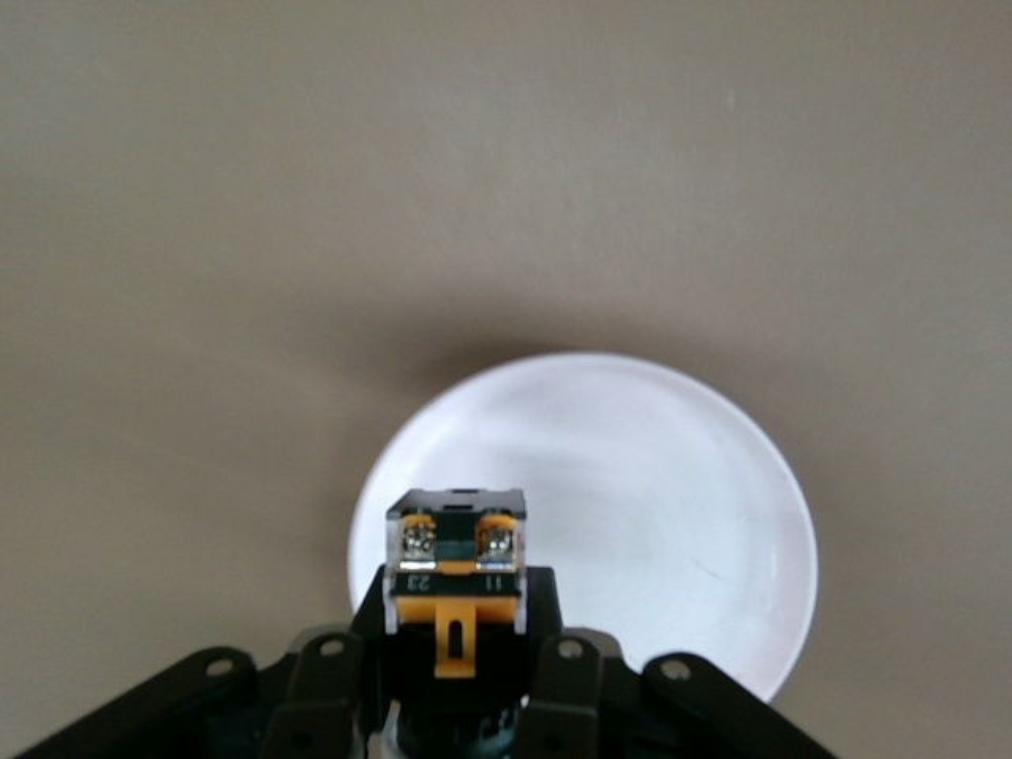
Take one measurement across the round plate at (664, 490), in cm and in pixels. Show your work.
Real span ~ 17.7 cm
Opposite edges: (378, 458), (816, 555)
Span in pixels = sqrt((816 - 378)**2 + (555 - 458)**2) = 449 px
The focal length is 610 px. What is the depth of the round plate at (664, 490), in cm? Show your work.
Distance from the camera = focal length * real span / span in pixels = 610 * 17.7 / 449 = 24.0 cm
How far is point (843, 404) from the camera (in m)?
0.245
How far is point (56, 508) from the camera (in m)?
0.276
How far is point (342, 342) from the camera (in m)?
0.254
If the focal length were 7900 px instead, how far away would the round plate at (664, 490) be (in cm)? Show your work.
Distance from the camera = focal length * real span / span in pixels = 7900 * 17.7 / 449 = 311.4 cm
